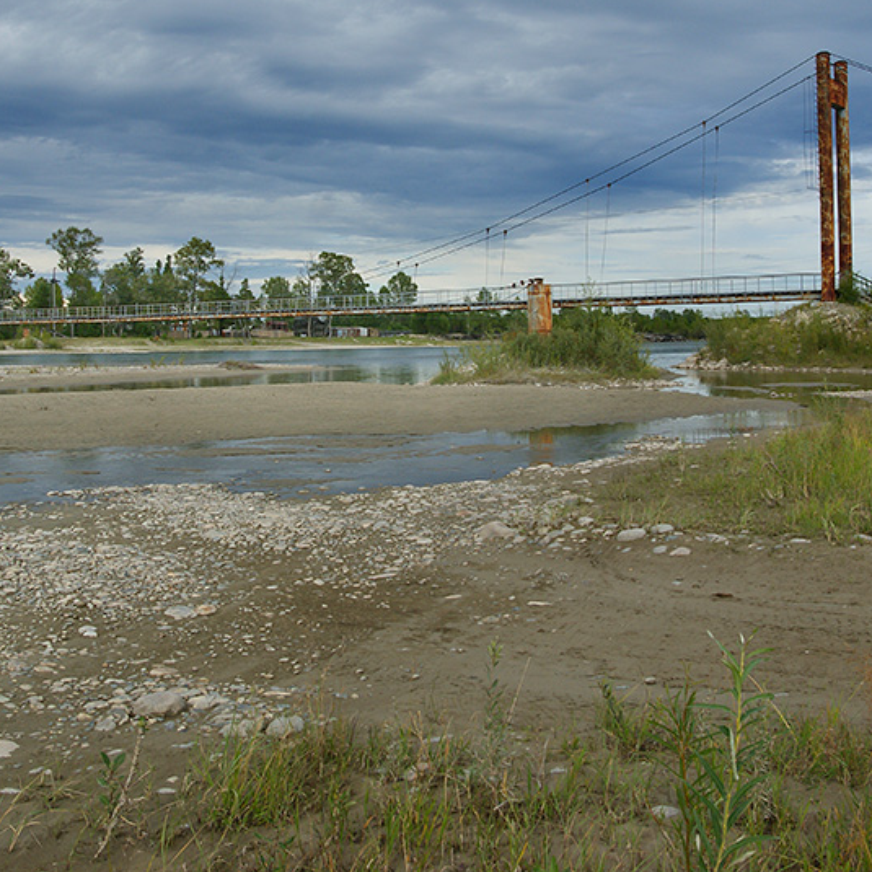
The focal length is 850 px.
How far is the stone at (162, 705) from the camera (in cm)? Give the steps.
Endpoints: (131, 709), (185, 701)
Real size ≈ 26.7 cm
Size in the image = sqrt((185 - 131)^2 + (709 - 701)^2) = 55 px
Depth = focal length * real size / size in the image = 850 * 26.7 / 55 = 412.6 cm
